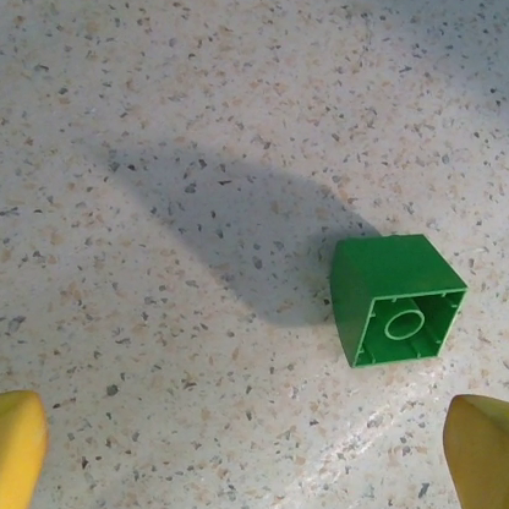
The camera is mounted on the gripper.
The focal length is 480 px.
Teleop check — nudging the hand 9 cm forward, would it still be short of the green lego?
(A) Yes (B) No
B
For alignment with the green lego, what lateral step should the arm take?
(A) left 4.5 cm (B) right 4.5 cm
B
